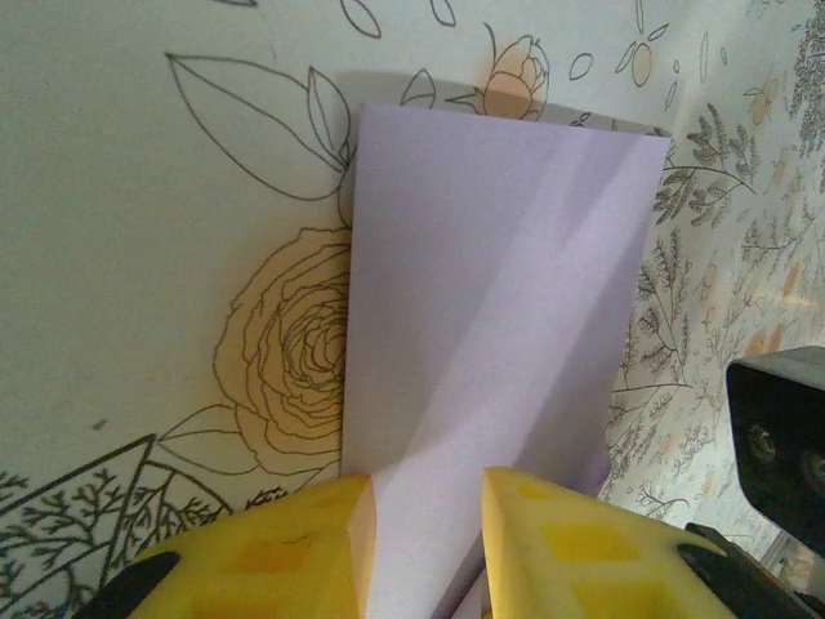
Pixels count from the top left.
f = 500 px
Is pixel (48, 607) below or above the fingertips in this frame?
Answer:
Below
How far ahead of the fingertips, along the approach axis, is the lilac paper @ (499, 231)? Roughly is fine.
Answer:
1 inch
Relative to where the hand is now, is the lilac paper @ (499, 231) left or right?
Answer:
Right
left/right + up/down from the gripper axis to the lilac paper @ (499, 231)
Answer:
Right: 14 mm, up: 43 mm
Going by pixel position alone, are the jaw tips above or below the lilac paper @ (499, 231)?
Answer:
Below
